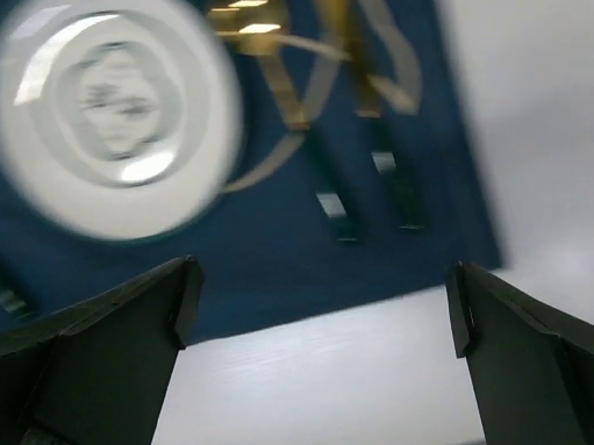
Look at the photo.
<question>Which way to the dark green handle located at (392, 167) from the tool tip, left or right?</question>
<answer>right</answer>
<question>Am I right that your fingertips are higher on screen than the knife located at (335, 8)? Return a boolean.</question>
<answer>false</answer>
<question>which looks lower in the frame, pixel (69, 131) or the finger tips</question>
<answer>the finger tips</answer>
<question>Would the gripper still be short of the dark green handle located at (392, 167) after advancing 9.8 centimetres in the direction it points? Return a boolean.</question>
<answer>true</answer>
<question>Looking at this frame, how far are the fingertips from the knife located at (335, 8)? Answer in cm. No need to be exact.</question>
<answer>20 centimetres</answer>
